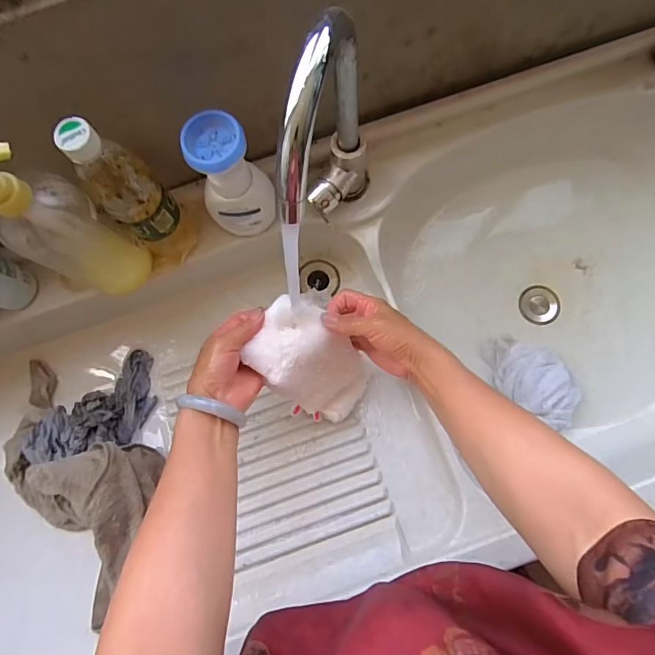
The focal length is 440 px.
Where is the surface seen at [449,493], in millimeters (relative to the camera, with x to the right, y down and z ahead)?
(158, 213, 574)

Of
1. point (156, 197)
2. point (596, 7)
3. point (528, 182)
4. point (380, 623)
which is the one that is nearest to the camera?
point (380, 623)

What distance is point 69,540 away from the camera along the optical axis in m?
0.654

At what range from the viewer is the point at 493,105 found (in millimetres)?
625

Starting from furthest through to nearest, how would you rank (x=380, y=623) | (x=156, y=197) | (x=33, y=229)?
(x=156, y=197)
(x=33, y=229)
(x=380, y=623)

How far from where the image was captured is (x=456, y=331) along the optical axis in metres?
0.750

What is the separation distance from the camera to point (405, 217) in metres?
0.677

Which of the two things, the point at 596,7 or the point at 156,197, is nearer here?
the point at 156,197

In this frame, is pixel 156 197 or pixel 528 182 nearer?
pixel 156 197

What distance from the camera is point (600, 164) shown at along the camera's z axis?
70.3 cm

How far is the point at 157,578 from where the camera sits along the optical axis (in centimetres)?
32.9

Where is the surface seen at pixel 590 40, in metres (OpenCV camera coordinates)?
(0.362, -0.395, 0.607)

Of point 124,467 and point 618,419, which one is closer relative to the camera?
point 124,467

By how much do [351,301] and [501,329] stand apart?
0.345 meters

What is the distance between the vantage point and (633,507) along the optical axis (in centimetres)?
31.3

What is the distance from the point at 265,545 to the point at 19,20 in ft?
1.911

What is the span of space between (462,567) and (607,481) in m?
0.127

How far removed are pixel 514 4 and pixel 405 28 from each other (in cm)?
13.2

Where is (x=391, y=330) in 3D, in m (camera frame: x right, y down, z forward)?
(0.067, 0.004, 0.465)

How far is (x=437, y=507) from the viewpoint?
571 mm

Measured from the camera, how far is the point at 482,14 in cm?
48.9

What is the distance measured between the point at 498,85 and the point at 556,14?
9.6cm

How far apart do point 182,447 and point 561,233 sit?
0.692 m
